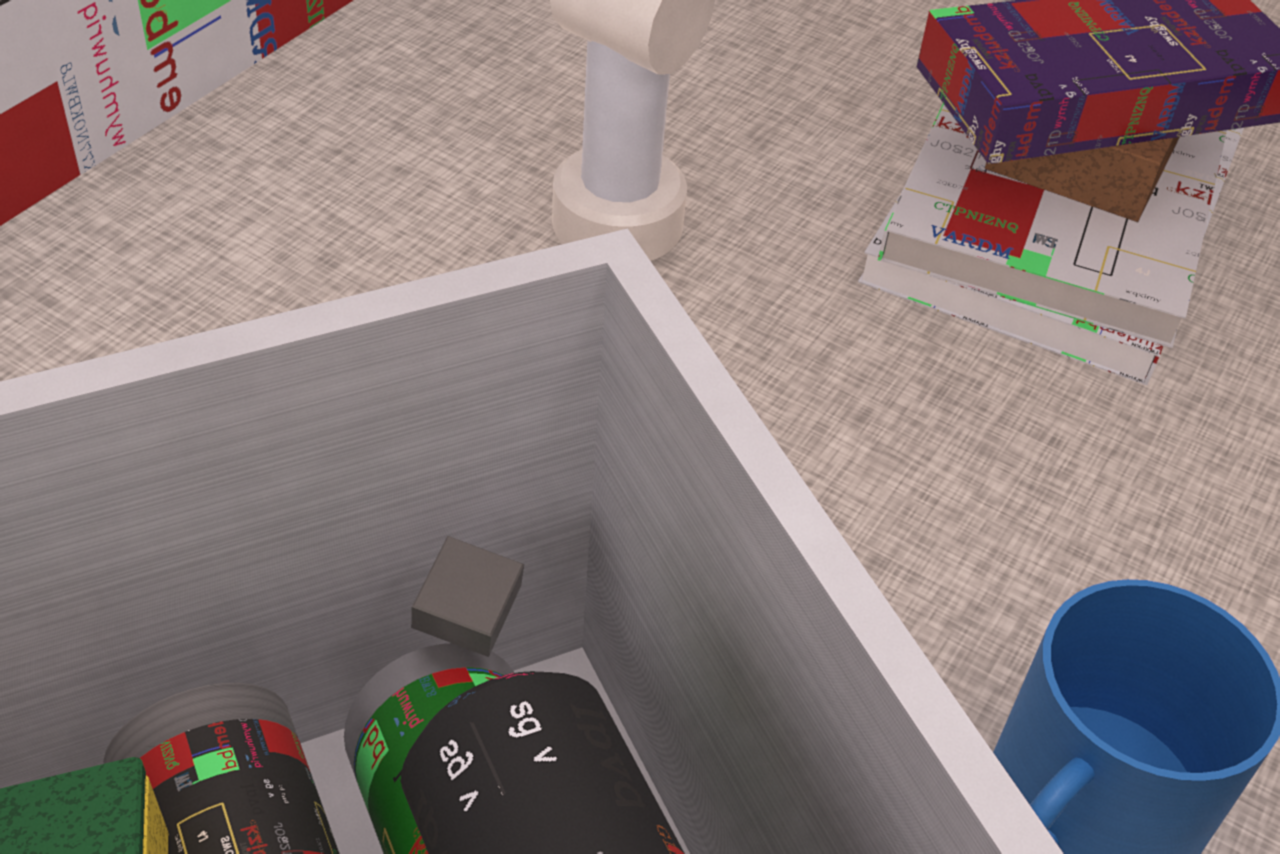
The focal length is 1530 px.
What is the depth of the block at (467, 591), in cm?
53.1
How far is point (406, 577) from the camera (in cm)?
57.6
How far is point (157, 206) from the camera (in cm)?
85.2
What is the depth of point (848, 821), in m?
0.446
